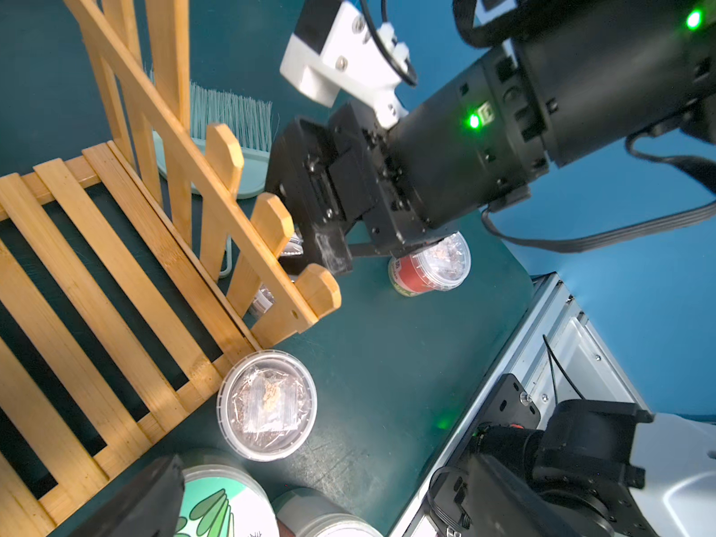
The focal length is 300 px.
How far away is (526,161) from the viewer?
5.39 inches

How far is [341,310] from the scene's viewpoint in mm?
312

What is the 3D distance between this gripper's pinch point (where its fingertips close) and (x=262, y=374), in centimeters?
12.5

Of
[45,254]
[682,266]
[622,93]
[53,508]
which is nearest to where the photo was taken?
[622,93]

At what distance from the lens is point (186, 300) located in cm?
23.7

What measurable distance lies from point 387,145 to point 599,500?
27.3cm

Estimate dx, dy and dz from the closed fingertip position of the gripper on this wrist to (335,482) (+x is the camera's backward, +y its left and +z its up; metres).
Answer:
(-0.166, 0.010, -0.122)

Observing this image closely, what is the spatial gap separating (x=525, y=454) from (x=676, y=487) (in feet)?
0.328

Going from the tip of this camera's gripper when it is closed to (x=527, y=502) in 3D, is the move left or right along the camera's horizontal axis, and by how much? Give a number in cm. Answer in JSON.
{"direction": "right", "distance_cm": 4.9}

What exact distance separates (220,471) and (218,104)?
0.319 meters

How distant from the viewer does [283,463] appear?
0.240 meters

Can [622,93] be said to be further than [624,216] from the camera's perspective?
No

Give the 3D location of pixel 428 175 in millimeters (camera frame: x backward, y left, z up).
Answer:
(-152, -32, 40)

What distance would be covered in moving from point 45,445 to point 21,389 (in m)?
0.036

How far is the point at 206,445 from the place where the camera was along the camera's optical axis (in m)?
0.215

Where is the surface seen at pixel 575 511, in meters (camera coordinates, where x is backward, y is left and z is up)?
(-0.230, -0.160, -0.168)

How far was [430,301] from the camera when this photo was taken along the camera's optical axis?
0.376 meters

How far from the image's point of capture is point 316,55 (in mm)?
167

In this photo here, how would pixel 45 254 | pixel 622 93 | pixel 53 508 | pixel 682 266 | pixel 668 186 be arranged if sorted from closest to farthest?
pixel 622 93
pixel 53 508
pixel 45 254
pixel 668 186
pixel 682 266

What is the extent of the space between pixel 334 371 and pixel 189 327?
5.41 inches

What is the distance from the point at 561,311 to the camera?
0.489 meters

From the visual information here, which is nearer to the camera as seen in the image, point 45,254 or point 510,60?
point 510,60

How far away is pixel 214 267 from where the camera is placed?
22.2 cm

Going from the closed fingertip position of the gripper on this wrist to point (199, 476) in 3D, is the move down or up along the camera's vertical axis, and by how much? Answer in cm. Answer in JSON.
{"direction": "down", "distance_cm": 4.9}

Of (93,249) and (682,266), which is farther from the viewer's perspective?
(682,266)

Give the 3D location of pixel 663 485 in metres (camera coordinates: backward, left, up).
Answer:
(-0.200, -0.188, -0.126)

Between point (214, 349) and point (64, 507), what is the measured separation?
12.4cm
